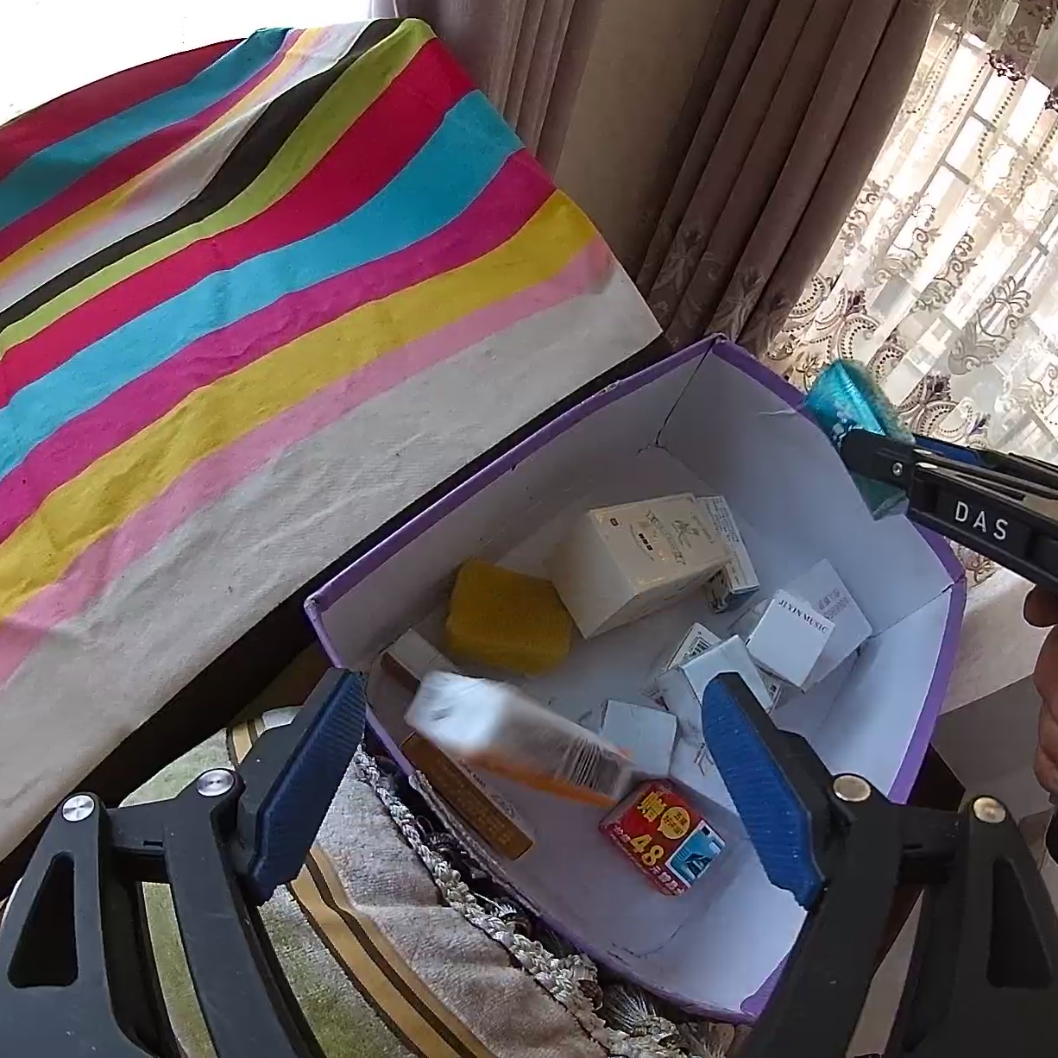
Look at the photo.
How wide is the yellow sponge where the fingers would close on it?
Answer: approximately 7.2 cm
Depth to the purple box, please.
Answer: approximately 23.7 cm
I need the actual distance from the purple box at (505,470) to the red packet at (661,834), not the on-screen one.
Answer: approximately 19.7 cm
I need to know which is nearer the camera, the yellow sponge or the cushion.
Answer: the cushion
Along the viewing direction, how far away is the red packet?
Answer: approximately 23.5 cm
